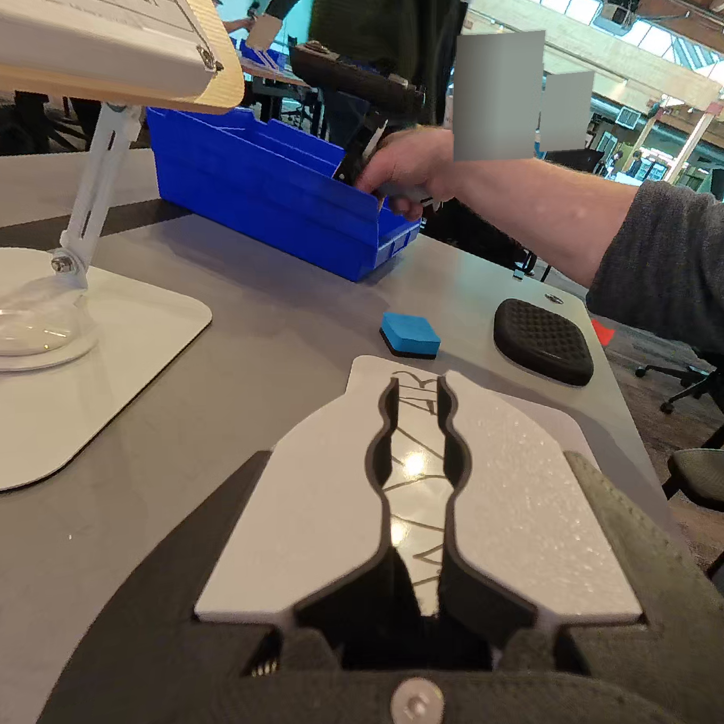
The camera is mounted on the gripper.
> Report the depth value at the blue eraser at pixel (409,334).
42 centimeters
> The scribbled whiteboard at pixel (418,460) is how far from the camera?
30 centimeters
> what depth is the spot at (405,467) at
29 centimeters
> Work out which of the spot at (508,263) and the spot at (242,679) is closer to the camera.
the spot at (242,679)
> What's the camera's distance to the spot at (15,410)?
26 centimeters
